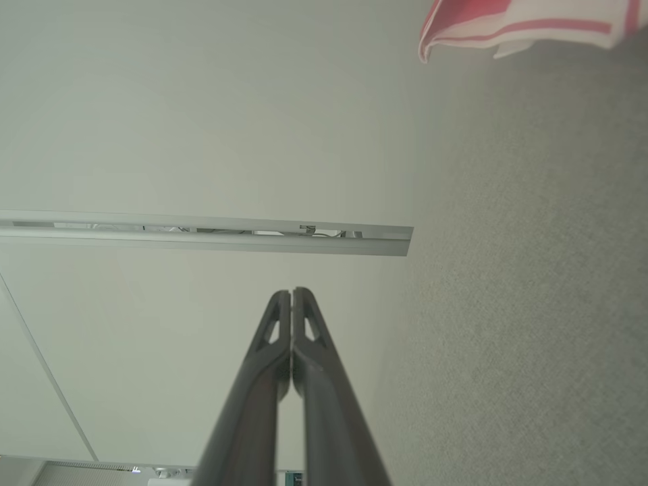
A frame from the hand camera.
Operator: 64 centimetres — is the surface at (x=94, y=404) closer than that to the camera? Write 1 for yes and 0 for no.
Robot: 0
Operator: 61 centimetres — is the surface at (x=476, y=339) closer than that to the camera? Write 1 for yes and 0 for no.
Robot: 1
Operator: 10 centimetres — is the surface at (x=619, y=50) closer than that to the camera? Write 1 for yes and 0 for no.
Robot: 0
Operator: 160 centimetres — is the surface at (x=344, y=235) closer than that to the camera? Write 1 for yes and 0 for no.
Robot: 1
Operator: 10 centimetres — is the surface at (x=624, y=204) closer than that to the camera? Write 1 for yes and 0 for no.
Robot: 0
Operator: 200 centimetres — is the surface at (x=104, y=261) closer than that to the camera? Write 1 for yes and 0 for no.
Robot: 1
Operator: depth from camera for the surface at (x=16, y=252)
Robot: Roughly 73.3 centimetres from the viewpoint.
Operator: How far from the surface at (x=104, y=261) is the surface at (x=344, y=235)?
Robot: Roughly 58.6 centimetres in a straight line.
